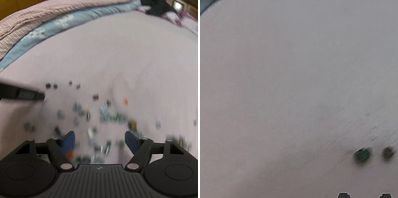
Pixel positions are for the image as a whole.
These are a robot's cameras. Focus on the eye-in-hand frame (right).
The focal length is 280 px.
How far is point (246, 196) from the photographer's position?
186 mm

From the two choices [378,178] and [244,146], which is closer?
[378,178]

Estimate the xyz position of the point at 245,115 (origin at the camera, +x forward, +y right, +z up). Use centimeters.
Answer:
(22.8, -4.5, -1.3)

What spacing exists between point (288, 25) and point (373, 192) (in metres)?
0.196

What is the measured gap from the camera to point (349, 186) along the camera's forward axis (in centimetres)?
17.8

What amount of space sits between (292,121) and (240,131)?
43 mm

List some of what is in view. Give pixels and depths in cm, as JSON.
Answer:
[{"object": "pink sheet", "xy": [360, 28], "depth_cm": 27.4}]

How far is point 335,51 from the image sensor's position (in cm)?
25.7

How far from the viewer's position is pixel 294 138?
0.679ft

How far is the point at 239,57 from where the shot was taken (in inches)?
10.73

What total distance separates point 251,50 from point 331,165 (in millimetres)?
147

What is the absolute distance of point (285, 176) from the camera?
0.623 ft

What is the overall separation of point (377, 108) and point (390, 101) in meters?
0.013

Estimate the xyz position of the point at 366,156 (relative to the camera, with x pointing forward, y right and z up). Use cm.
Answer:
(18.5, 4.6, -4.0)

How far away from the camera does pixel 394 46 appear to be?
25.2cm

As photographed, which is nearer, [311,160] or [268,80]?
[311,160]

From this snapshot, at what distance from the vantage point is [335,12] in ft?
0.975
